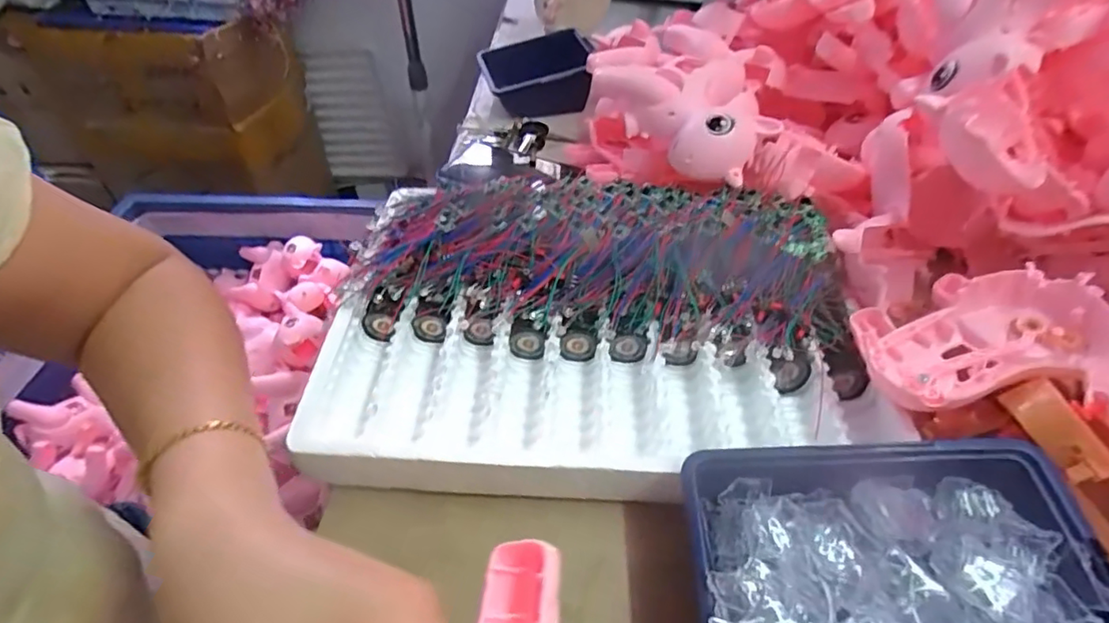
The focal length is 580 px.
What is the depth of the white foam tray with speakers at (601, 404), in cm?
37.8
